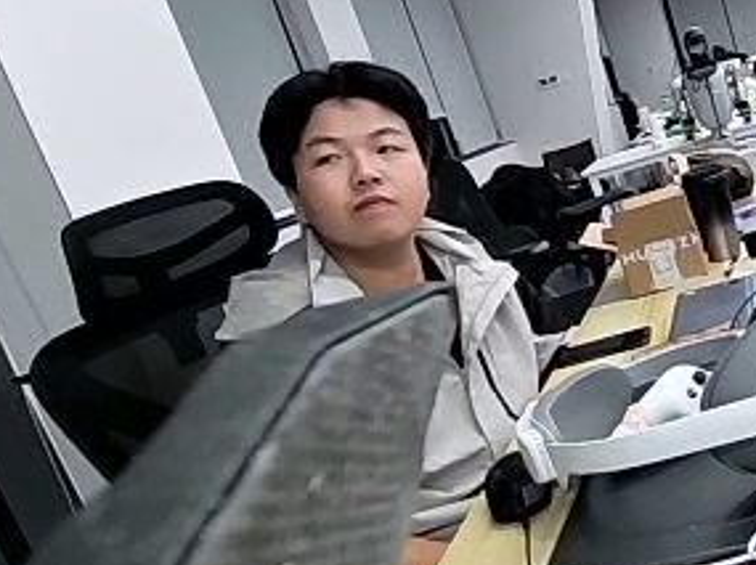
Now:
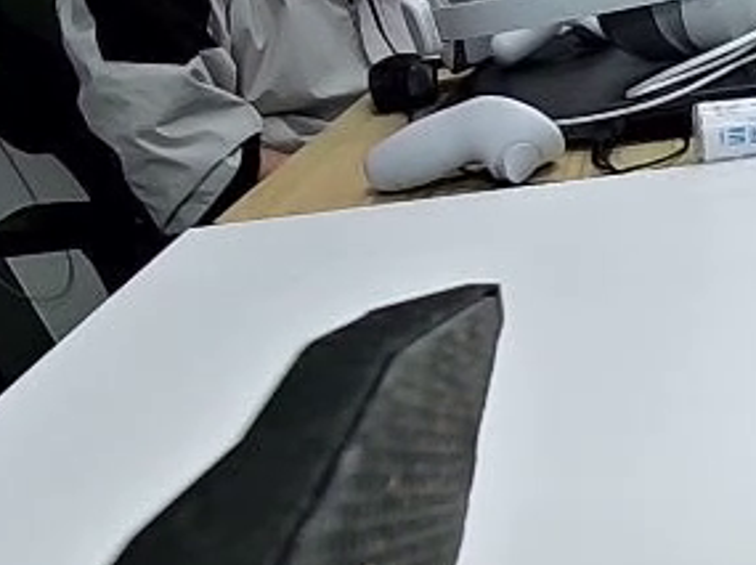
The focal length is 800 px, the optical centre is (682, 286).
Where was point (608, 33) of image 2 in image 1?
[718, 457]
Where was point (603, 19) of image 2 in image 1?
[712, 450]
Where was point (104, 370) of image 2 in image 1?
out of view
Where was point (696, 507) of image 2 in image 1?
out of view
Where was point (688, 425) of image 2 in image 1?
out of view
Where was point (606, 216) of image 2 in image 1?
out of view
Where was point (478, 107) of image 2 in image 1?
out of view
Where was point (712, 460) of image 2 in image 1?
out of view
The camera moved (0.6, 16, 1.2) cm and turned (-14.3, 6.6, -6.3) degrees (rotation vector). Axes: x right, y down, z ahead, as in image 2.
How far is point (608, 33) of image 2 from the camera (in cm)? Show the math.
Match in image 1: (718, 457)
Lens distortion: small
Without the rotation = (718, 457) rotated by (14.3, -6.6, 6.3) degrees = (618, 253)
Parallax in y = 253 - 33 = 220 px
Pixels from centre = 253 - 286 = -33 px
Depth = (focal length · move down - pixels from centre · move ahead) / parallax = (800 · 16 - (-33) · 1.2) / 220 = (12800 - (-39.6)) / 220 = 12839.6 / 220 = 58.4 cm
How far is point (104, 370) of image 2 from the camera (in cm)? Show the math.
Match in image 1: out of view, so can't triangulate
Depth by eye ≈ 36.7 cm
